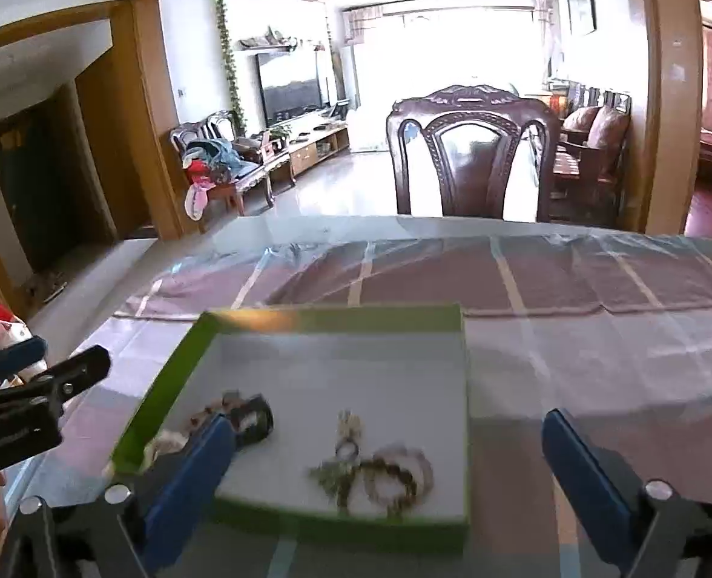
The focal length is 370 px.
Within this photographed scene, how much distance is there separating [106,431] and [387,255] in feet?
1.55

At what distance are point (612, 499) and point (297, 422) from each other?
1.011ft

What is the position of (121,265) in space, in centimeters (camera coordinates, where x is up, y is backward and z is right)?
(24.6, -300.4, -220.6)

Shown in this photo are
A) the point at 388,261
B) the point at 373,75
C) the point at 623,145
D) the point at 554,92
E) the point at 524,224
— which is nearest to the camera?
the point at 388,261

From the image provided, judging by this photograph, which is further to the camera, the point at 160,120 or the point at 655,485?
the point at 160,120

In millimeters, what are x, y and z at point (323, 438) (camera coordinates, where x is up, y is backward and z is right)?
(-133, -314, -31)

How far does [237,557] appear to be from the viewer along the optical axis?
0.22 metres

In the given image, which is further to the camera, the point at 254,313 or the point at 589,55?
the point at 589,55

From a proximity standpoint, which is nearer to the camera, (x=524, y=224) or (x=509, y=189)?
(x=524, y=224)

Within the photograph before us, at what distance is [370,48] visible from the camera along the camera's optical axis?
511.9 cm

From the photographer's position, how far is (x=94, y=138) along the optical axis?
3.04 m

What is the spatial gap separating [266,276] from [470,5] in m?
5.95

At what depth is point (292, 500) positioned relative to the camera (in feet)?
0.87

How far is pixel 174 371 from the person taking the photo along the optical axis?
334 millimetres

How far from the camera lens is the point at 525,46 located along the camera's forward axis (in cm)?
429.4

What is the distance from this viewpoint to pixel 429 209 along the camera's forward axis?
98.9 cm

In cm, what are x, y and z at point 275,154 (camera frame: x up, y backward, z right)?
(137.8, -360.7, -83.9)

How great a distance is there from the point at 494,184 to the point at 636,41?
5.595 feet

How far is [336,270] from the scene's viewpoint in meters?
0.57

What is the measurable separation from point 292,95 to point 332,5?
2.12 m

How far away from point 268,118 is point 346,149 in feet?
4.32

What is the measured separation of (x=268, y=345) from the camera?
0.40 m

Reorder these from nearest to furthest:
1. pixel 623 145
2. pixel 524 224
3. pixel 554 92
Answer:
pixel 524 224 → pixel 623 145 → pixel 554 92
